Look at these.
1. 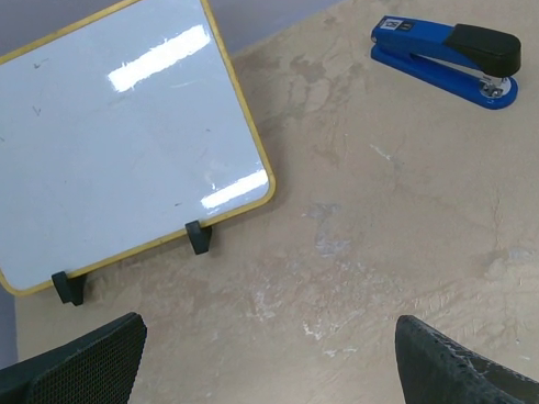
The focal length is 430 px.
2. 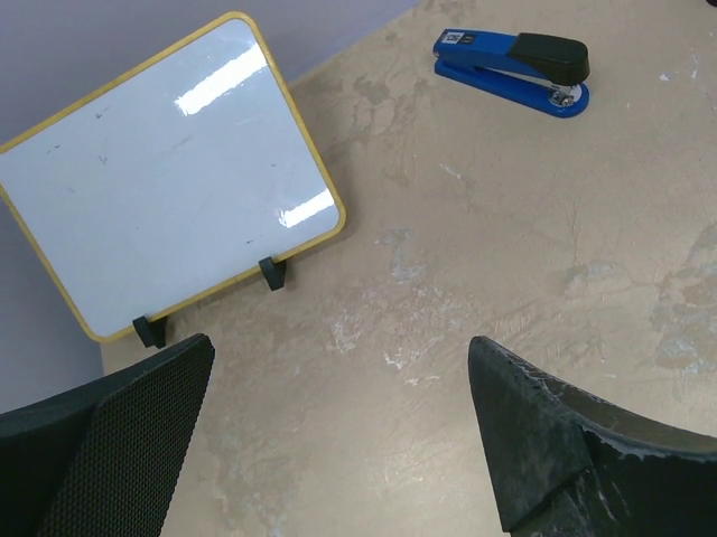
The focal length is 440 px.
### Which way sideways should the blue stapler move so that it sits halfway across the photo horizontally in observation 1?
Left.

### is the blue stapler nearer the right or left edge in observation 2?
Right.

